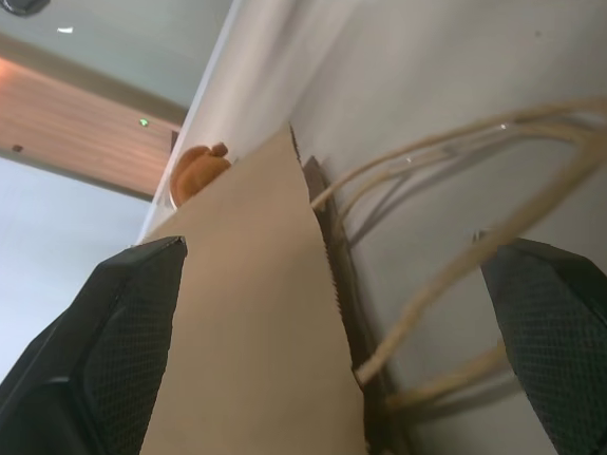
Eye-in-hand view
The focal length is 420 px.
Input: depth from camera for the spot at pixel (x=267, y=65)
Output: approximately 360 mm
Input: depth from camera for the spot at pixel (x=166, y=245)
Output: approximately 90 mm
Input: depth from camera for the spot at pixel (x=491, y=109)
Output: approximately 117 mm
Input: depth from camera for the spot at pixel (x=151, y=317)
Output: approximately 76 mm
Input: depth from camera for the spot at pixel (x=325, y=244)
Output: approximately 171 mm
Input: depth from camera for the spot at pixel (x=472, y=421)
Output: approximately 91 mm
